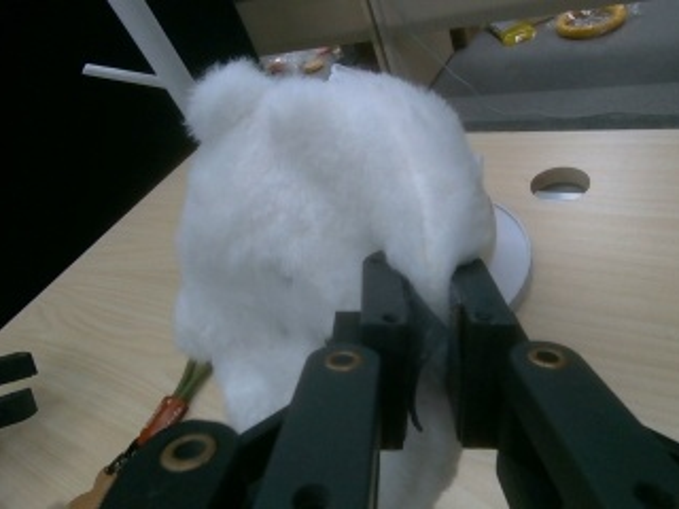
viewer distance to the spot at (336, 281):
4 inches
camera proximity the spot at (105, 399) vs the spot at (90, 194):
the spot at (105, 399)
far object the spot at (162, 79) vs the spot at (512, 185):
the spot at (512, 185)
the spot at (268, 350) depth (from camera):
6 inches
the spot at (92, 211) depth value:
39 inches
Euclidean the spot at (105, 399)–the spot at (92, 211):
27 inches
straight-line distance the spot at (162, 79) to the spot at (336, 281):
12 inches
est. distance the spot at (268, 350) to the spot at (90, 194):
38 inches
